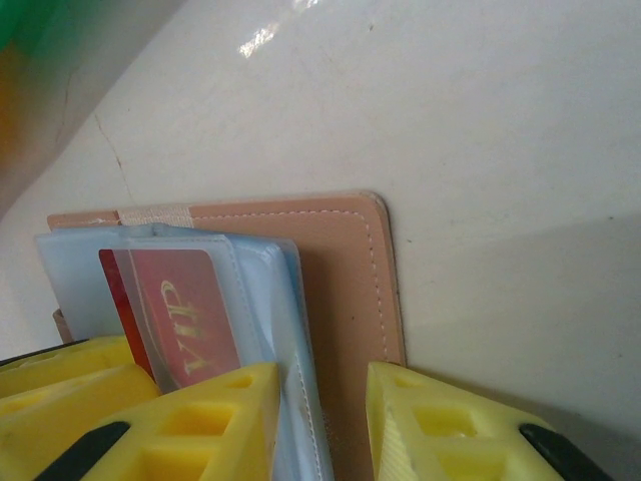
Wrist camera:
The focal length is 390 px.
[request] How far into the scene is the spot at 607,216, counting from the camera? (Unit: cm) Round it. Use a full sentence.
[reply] The spot at 607,216 sits 6 cm from the camera.
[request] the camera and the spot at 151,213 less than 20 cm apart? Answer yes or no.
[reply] Yes.
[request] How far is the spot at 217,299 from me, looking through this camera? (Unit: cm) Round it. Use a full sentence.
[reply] In this image, the depth of the spot at 217,299 is roughly 10 cm.
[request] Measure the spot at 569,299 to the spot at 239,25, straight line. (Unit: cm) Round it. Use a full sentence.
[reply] The segment joining the spot at 569,299 and the spot at 239,25 has a length of 9 cm.
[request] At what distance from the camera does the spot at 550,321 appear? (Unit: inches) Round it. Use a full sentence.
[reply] The range from the camera to the spot at 550,321 is 3 in.
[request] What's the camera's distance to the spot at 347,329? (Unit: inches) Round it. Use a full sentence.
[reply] From where the picture was taken, the spot at 347,329 is about 4 in away.
